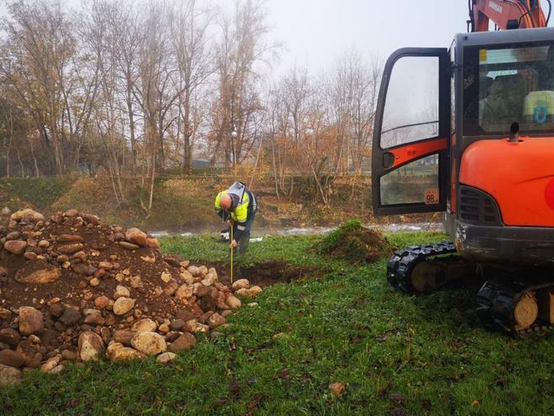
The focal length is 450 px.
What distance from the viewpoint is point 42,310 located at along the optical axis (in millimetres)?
4356

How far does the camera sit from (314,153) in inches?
766

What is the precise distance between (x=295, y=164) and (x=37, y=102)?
11.9 meters

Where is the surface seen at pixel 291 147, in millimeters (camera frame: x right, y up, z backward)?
(659, 2667, -19678)

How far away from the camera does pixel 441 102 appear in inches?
186

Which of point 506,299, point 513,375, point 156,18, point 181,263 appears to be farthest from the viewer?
point 156,18

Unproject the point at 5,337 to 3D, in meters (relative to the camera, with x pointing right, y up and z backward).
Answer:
(-2.35, -1.12, -3.97)

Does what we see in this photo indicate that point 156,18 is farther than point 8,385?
Yes

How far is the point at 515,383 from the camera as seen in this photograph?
3.05 m

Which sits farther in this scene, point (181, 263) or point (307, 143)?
point (307, 143)

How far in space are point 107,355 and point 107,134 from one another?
1592 centimetres

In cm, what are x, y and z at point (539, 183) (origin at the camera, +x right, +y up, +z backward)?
(203, 19, -337)

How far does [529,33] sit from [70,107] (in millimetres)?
20452

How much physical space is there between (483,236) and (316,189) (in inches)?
621

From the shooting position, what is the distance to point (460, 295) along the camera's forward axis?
4.89 metres

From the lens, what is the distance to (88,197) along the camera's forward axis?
18653mm

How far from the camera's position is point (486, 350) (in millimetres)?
3611

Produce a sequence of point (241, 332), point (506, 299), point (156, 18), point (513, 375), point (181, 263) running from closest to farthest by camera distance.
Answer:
point (513, 375) → point (506, 299) → point (241, 332) → point (181, 263) → point (156, 18)

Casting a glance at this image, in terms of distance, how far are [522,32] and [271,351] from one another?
12.0 feet

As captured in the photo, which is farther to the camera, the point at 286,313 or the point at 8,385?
the point at 286,313

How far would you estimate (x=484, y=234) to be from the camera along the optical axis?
11.7 ft

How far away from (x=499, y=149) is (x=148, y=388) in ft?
10.9

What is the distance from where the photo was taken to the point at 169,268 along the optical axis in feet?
18.1
